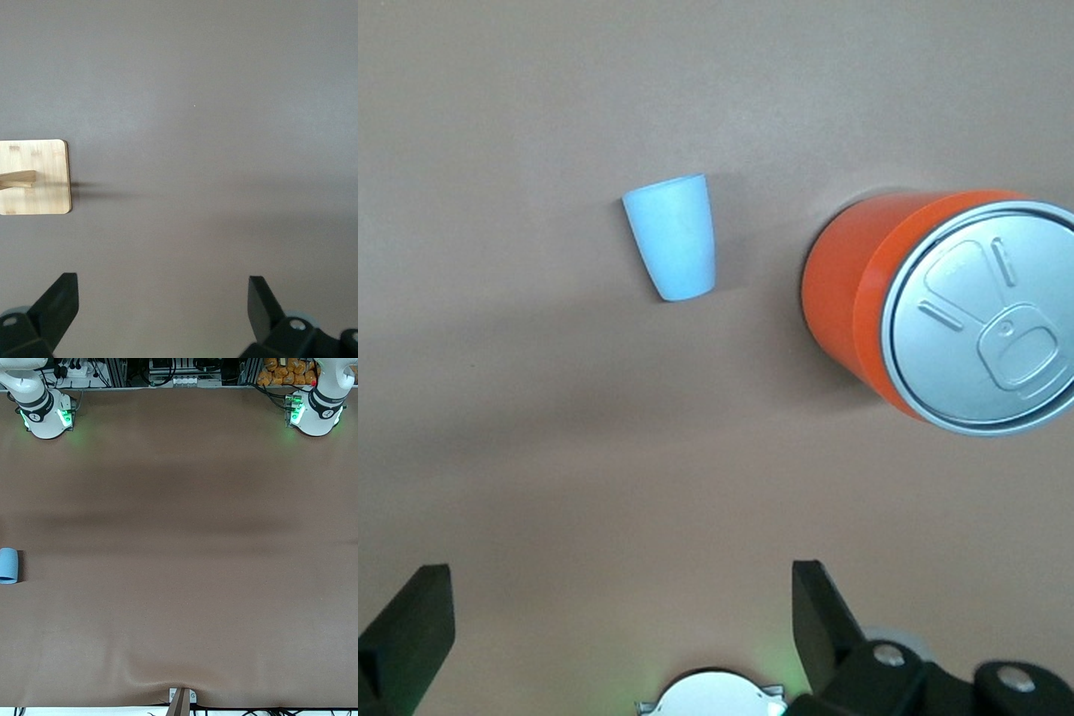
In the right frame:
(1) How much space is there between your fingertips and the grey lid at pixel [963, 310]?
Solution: about 32.8 centimetres
